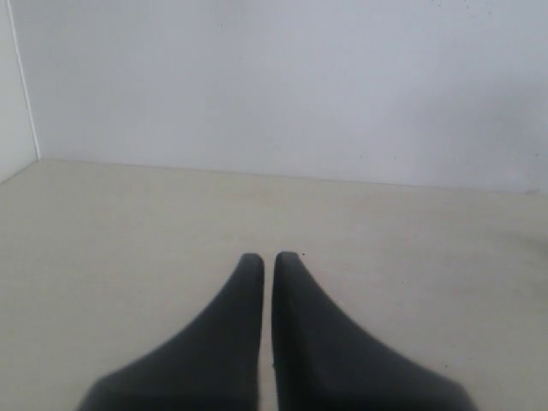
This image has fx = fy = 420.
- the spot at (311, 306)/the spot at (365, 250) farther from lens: the spot at (365, 250)
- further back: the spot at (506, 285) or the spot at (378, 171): the spot at (378, 171)
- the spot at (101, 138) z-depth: 26.7 inches
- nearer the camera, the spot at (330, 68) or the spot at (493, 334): the spot at (493, 334)
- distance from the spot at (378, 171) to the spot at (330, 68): 7.2 inches
